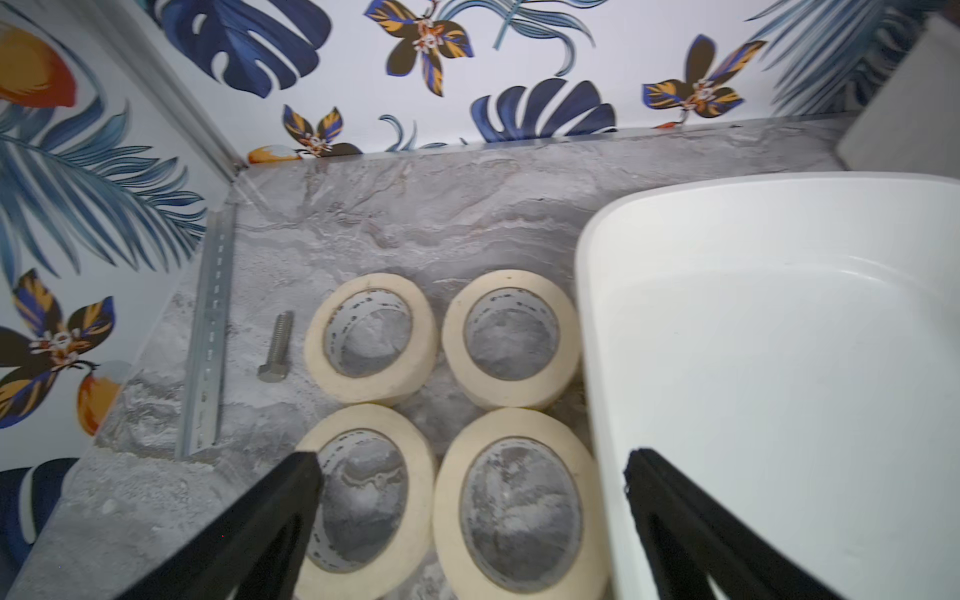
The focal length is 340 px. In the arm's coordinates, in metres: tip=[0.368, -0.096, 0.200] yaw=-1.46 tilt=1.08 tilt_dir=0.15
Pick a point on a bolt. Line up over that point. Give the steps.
Bolt: pixel (275, 345)
Where the gripper would land: (494, 510)
Gap right in the picture ≈ -0.207 m
Gap up in the picture ≈ 0.129 m
Picture right, in the arm's axes = (cos(yaw), sin(yaw)) = (cos(-1.46), sin(-1.46)) = (0.111, -0.994)
Picture up, in the arm's axes = (-sin(yaw), cos(yaw)) = (0.994, 0.111)
Move = gap right · picture right + gap up · picture up = -0.207 · (0.111, -0.994) + 0.129 · (0.994, 0.111) = (0.105, 0.220) m
Target = tip + move = (0.368, -0.096) + (0.105, 0.220) = (0.473, 0.124) m
Length of the move = √(0.105² + 0.220²) = 0.244 m
Lined up before moving (within 0.02 m)? 0.244 ≥ 0.02, so no
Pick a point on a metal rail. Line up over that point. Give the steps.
Metal rail: pixel (211, 337)
Where the gripper would land: (494, 510)
Gap right in the picture ≈ -0.292 m
Gap up in the picture ≈ 0.146 m
Picture right, in the arm's axes = (cos(yaw), sin(yaw)) = (cos(-1.46), sin(-1.46)) = (0.111, -0.994)
Picture up, in the arm's axes = (-sin(yaw), cos(yaw)) = (0.994, 0.111)
Move = gap right · picture right + gap up · picture up = -0.292 · (0.111, -0.994) + 0.146 · (0.994, 0.111) = (0.113, 0.306) m
Target = tip + move = (0.368, -0.096) + (0.113, 0.306) = (0.481, 0.210) m
Length of the move = √(0.113² + 0.306²) = 0.326 m
Lined up before moving (within 0.02 m)? 0.326 ≥ 0.02, so no
